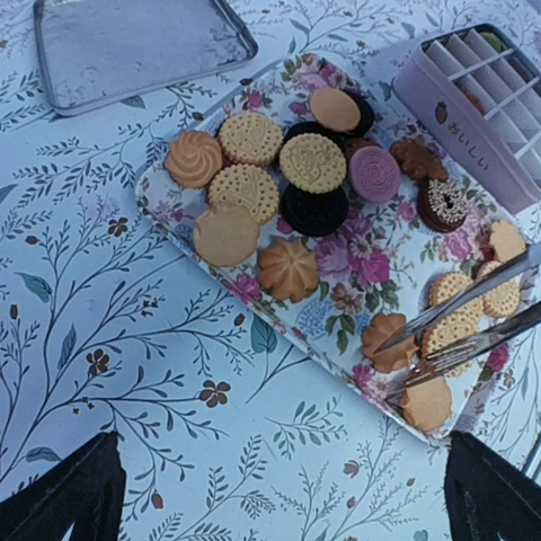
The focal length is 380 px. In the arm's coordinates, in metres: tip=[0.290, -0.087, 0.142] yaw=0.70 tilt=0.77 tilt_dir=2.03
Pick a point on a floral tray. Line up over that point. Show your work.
Floral tray: at (378, 272)
Where the gripper would land: (233, 413)
Gap right in the image ≈ 0.100 m
Gap up in the image ≈ 0.097 m
Image right, in the arm's axes = (cos(yaw), sin(yaw)) = (cos(0.70), sin(0.70)) = (0.765, 0.644)
Image up, in the arm's axes = (-sin(yaw), cos(yaw)) = (-0.644, 0.765)
Move = gap right × image right + gap up × image up = 0.100 × (0.765, 0.644) + 0.097 × (-0.644, 0.765) = (0.014, 0.139) m
New position = tip + move = (0.290, -0.087) + (0.014, 0.139) = (0.304, 0.052) m
Distance to move = √(0.014² + 0.139²) = 0.140 m
Lined up before moving (within 0.02 m)? 0.140 ≥ 0.02, so no
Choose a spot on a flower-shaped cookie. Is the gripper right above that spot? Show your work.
Flower-shaped cookie: at (389, 338)
Where the gripper would land: (233, 413)
Gap right in the image ≈ 0.095 m
Gap up in the image ≈ 0.046 m
Image right, in the arm's axes = (cos(yaw), sin(yaw)) = (cos(0.70), sin(0.70)) = (0.765, 0.644)
Image up, in the arm's axes = (-sin(yaw), cos(yaw)) = (-0.644, 0.765)
Move = gap right × image right + gap up × image up = 0.095 × (0.765, 0.644) + 0.046 × (-0.644, 0.765) = (0.043, 0.096) m
New position = tip + move = (0.290, -0.087) + (0.043, 0.096) = (0.333, 0.009) m
Distance to move = √(0.043² + 0.096²) = 0.105 m
Lined up (within 0.02 m)? 0.105 ≥ 0.02, so no
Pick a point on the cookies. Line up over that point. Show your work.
Cookies: at (298, 179)
Where the gripper would land: (233, 413)
Gap right in the image ≈ 0.036 m
Gap up in the image ≈ 0.151 m
Image right, in the arm's axes = (cos(yaw), sin(yaw)) = (cos(0.70), sin(0.70)) = (0.765, 0.644)
Image up, in the arm's axes = (-sin(yaw), cos(yaw)) = (-0.644, 0.765)
Move = gap right × image right + gap up × image up = 0.036 × (0.765, 0.644) + 0.151 × (-0.644, 0.765) = (-0.070, 0.139) m
New position = tip + move = (0.290, -0.087) + (-0.070, 0.139) = (0.220, 0.052) m
Distance to move = √((-0.070)² + 0.139²) = 0.156 m
Lined up before moving (within 0.02 m)? 0.156 ≥ 0.02, so no
